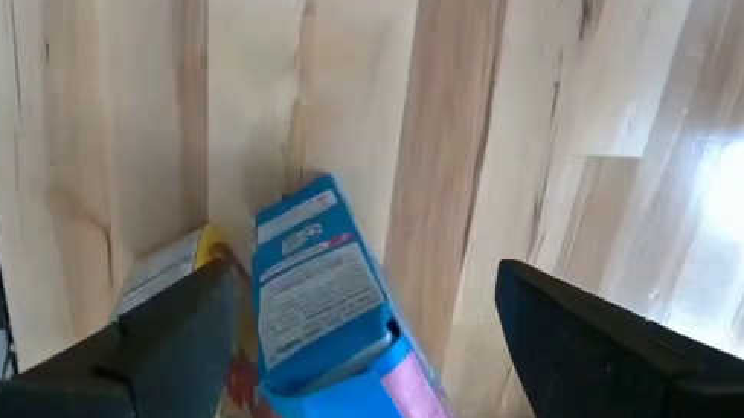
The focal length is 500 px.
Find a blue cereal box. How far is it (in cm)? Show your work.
Position in the image: (351, 389)
Edge pixels: (264, 392), (401, 322)
Span in the image = √((401 − 264)² + (392 − 322)²) = 154 px
Actual span ≈ 3.9 cm
Distance = focal length × actual span / span in the image = 500 × 3.9 / 154 = 12.7 cm
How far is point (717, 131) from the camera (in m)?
0.259
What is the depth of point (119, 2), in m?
0.197
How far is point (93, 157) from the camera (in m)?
0.218
